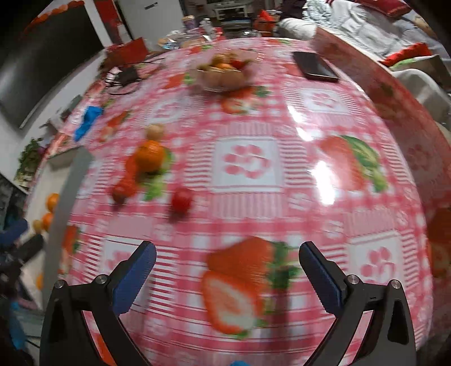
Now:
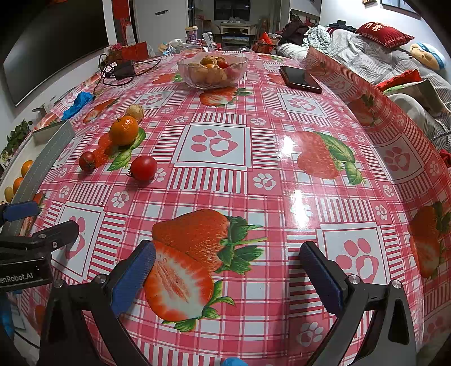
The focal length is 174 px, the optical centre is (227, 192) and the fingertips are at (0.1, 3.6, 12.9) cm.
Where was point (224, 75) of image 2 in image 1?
[241, 76]
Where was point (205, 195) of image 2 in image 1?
[248, 222]
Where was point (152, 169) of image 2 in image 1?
[193, 202]
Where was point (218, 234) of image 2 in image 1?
[265, 258]
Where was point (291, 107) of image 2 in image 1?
[314, 105]
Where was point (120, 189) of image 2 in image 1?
[161, 221]
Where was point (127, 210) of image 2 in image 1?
[175, 243]
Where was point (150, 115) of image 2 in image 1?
[172, 130]
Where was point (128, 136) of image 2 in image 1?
[156, 162]
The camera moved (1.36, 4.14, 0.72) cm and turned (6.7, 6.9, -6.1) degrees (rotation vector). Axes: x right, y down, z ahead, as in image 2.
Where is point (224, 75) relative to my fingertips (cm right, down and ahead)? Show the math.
In image 1: (241, 76)
Lens distortion: too large to triangulate
Depth ≈ 23.1 cm
Right of the camera ≈ -0.5 cm
Down from the camera ≈ -18.6 cm
From the fingertips = (right, down, depth) - fingertips = (-0.5, -18.6, 23.1) - (0.1, 3.6, 12.9) = (-0.6, -22.2, 10.2) cm
Between the fingers? no
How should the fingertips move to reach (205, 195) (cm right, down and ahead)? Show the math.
In image 1: (248, 222)
Lens distortion: small
Without the rotation = (248, 222) rotated by (-6.7, -6.9, 6.1) degrees = (223, 244)
Disparity in y = 244 - 195 = 49 px
Pixels from centre = 244 - 192 = 52 px
Depth = (focal length · move down - pixels from centre · move ahead) / disparity = (174 · 4.14 - 52 · 0.72) / 49 = (720.36 - 37.44) / 49 = 682.92 / 49 = 13.9 cm
Right of the camera = (x - centre x) · depth / focal length = (205 - 227) · 13.9 / 174 = -1.8 cm
Down from the camera = (y - centre y) · depth / focal length = (195 - 192) · 13.9 / 174 = 0.2 cm
From the fingertips = (right, down, depth) - fingertips = (-1.8, 0.2, 13.9) - (0.1, 3.6, 12.9) = (-1.9, -3.4, 1.0) cm
Between the fingers? no
